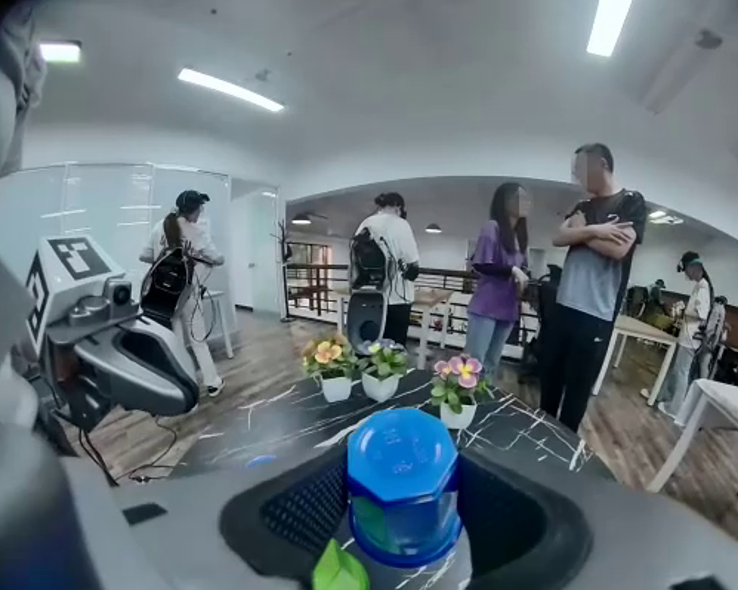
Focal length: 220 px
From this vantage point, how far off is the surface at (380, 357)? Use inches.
17.8 in.
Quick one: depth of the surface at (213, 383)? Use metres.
1.695 m.
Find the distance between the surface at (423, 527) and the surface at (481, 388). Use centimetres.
32.4 cm.
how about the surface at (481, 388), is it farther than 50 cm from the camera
No.
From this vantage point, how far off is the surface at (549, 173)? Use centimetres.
182.3 cm.
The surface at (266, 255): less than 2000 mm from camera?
No.
